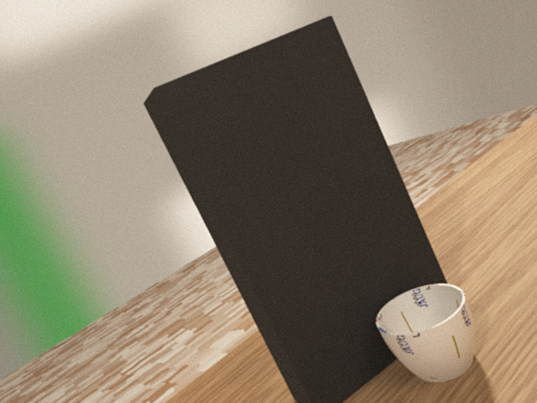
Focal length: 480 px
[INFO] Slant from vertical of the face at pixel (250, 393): 90 deg
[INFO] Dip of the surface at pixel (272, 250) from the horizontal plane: 90 deg
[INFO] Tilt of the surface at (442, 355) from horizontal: 78 deg
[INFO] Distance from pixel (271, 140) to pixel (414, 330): 15 cm
